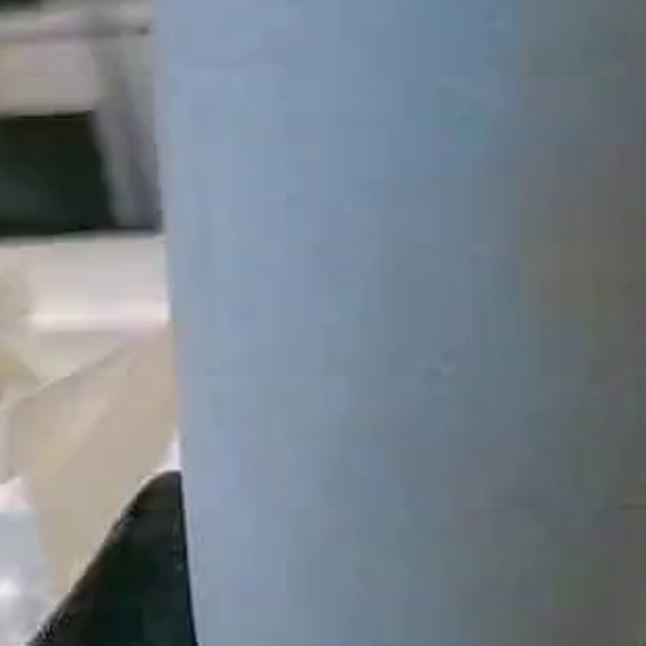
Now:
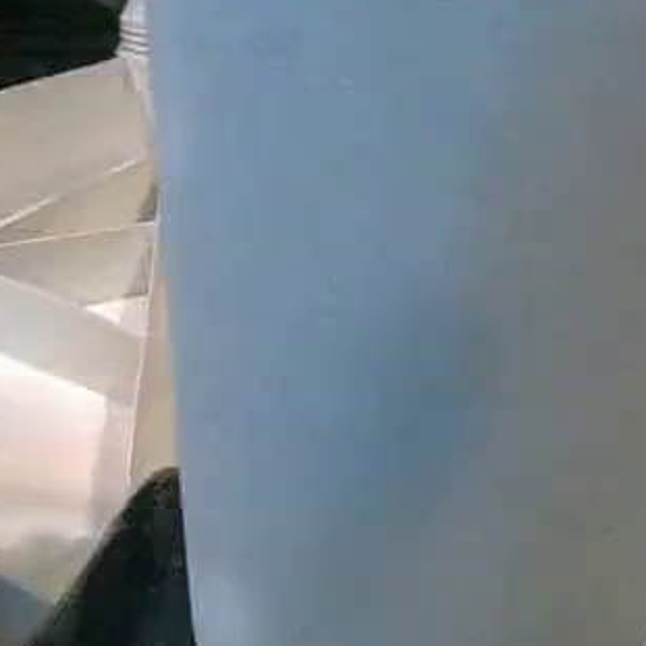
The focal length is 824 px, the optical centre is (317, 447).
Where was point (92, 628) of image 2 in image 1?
on the gripper
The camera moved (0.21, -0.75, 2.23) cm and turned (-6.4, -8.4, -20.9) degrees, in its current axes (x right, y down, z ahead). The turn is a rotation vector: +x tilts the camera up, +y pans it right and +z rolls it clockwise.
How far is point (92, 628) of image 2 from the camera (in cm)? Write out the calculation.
Same point in image 1: it moves with the camera, so can't triangulate
Depth ≈ 6.7 cm
